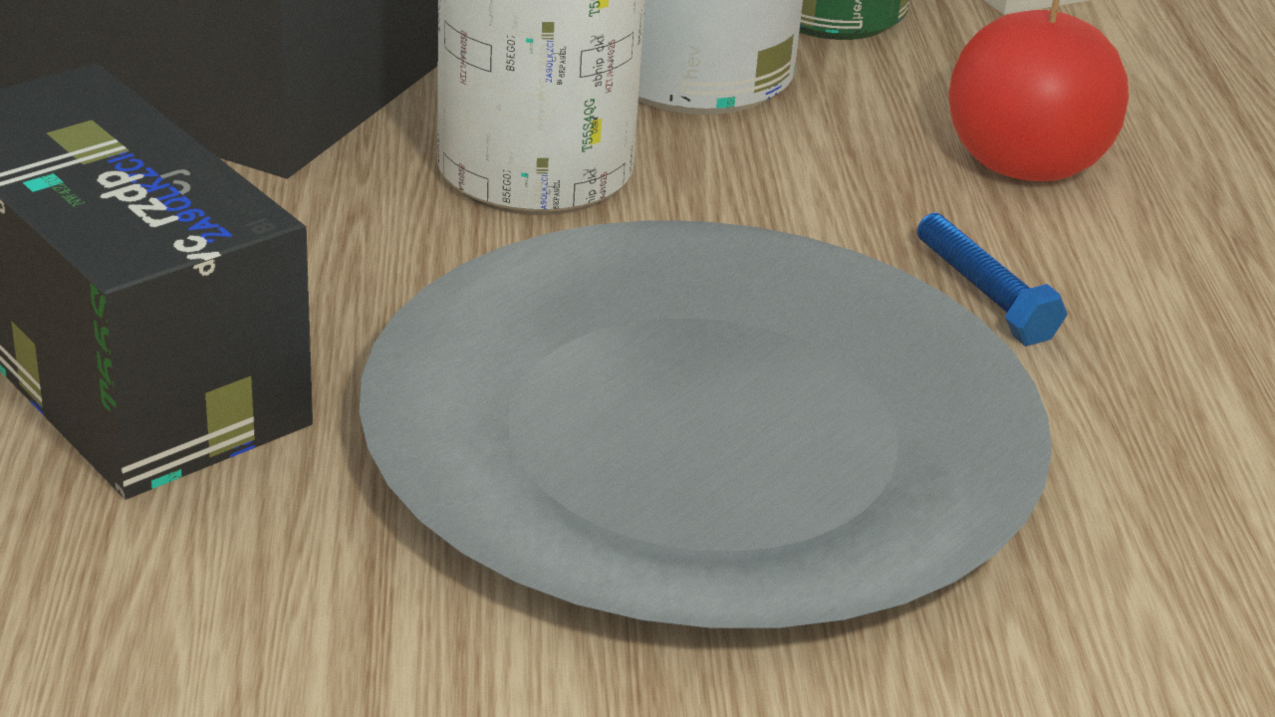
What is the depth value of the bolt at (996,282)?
The camera is 720 millimetres from the bolt at (996,282).
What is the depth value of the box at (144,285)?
The camera is 579 millimetres from the box at (144,285).
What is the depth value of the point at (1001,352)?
The camera is 680 millimetres from the point at (1001,352).
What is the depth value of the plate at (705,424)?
The camera is 655 millimetres from the plate at (705,424).
